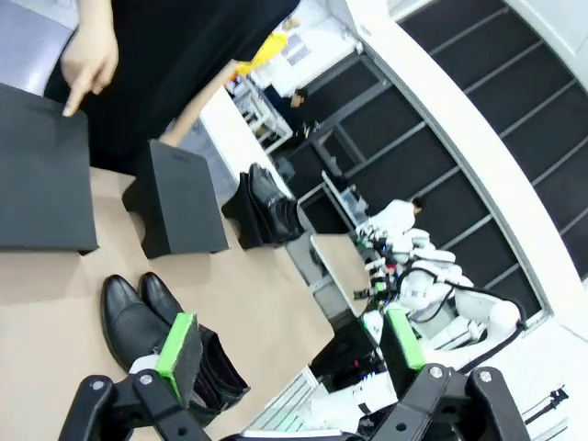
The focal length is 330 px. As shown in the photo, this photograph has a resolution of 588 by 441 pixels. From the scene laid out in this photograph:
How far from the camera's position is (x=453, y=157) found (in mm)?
4092

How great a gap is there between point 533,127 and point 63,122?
462.7cm

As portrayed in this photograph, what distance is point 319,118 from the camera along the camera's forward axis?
15.946 ft

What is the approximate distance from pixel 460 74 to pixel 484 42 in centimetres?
67.3

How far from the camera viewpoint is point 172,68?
0.588m

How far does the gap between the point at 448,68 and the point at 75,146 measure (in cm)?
465.1

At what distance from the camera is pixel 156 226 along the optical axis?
607 millimetres

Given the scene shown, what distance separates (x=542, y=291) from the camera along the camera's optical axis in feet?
10.808

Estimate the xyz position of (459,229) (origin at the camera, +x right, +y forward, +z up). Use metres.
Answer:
(2.216, 4.071, -0.049)

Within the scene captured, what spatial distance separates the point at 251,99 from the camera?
372.7cm

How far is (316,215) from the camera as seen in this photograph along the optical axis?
4.865 metres

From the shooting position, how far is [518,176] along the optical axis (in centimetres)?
346.5

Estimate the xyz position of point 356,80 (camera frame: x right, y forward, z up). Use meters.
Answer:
(0.935, 4.612, 2.172)

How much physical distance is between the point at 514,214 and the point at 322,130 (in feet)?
9.641

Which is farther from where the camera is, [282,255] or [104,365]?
[282,255]

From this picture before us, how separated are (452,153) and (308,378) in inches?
154.56

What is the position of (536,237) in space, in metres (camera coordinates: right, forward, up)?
(2.981, 3.336, -0.147)

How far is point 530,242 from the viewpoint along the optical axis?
3.365 m

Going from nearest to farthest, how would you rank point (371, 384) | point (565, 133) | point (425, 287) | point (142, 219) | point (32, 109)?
point (32, 109) → point (142, 219) → point (371, 384) → point (425, 287) → point (565, 133)

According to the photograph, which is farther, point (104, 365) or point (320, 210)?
point (320, 210)

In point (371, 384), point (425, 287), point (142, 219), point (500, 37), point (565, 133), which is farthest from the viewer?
point (500, 37)

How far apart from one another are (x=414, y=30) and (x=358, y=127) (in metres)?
1.719

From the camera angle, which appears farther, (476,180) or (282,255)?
(476,180)
